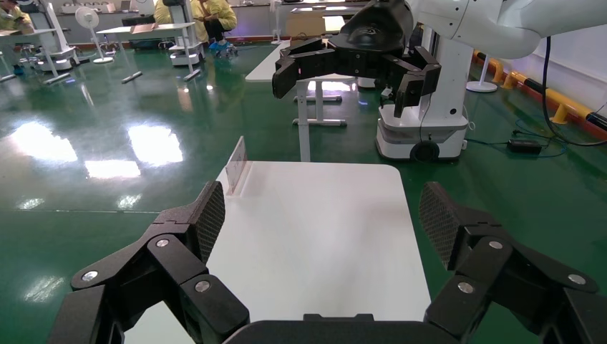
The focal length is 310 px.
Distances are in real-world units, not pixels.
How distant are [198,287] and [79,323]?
0.03 metres

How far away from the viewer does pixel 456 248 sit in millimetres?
124

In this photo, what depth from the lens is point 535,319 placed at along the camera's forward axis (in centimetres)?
9.9

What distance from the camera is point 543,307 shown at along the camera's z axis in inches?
3.78

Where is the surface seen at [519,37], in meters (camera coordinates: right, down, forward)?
(0.354, -0.227, 0.507)

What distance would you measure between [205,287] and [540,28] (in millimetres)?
635

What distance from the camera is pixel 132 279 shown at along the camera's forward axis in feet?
0.32

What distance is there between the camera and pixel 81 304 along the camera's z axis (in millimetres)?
81

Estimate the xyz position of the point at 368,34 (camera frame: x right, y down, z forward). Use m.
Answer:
(0.071, -0.158, 0.346)

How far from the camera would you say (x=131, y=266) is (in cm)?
10.1

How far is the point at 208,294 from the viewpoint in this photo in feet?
0.27

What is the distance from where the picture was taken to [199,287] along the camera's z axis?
0.283 feet

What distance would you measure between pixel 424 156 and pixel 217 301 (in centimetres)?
201.8

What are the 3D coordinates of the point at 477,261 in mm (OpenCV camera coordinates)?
(54, 27, 96)

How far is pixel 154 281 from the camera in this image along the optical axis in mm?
104
